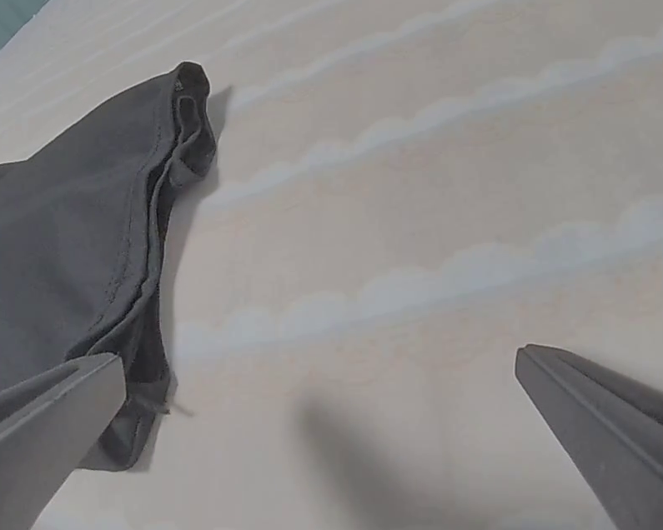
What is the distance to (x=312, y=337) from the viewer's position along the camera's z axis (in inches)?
5.92

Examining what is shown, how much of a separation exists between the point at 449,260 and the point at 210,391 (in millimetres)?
95

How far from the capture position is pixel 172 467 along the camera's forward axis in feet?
0.482

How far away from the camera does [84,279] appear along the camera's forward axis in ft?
0.626

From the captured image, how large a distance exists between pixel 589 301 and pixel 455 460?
2.23 inches

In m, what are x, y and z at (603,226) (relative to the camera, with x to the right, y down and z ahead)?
(0.085, -0.008, 0.123)

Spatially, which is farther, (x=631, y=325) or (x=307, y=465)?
(x=307, y=465)

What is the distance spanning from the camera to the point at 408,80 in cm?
19.2

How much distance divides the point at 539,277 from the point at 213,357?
116 millimetres

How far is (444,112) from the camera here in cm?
17.3

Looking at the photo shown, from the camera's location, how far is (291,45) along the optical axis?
25.5 centimetres

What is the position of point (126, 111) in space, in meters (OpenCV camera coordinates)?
(-0.126, -0.088, 0.233)

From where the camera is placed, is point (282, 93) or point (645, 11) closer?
point (645, 11)

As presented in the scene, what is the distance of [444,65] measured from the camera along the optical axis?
18.7cm

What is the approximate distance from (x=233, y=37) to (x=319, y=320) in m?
0.256

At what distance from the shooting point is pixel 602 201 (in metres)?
0.127

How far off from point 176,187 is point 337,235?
0.337ft

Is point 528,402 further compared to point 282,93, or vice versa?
point 282,93

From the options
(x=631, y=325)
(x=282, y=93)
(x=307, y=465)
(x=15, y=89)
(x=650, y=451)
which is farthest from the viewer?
(x=15, y=89)

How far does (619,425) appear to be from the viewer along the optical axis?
68 millimetres

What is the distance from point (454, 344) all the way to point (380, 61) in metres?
0.152

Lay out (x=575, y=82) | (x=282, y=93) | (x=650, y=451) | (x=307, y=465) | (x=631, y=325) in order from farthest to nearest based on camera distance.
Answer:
1. (x=282, y=93)
2. (x=575, y=82)
3. (x=307, y=465)
4. (x=631, y=325)
5. (x=650, y=451)

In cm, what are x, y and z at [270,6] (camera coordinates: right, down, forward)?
(-4.8, -20.4, 30.1)
